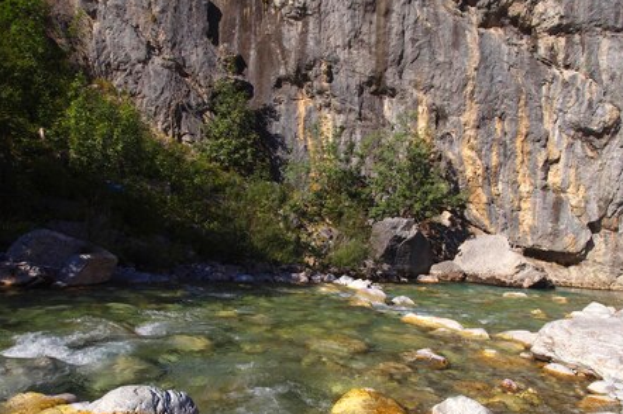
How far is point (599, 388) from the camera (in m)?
5.391
